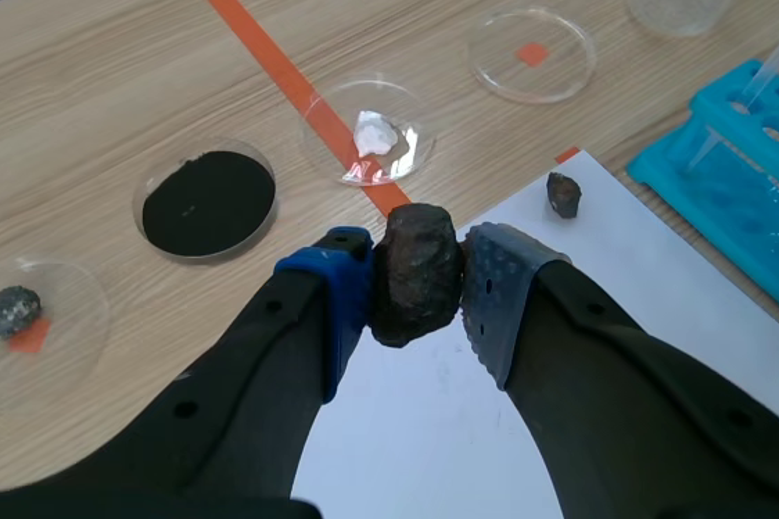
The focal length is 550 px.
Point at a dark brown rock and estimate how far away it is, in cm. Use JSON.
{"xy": [417, 261], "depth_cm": 13.5}
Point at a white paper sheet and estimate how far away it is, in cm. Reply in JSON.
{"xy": [424, 476], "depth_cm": 26.5}
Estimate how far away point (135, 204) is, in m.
0.345
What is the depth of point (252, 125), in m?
0.374
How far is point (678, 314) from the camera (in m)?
0.302
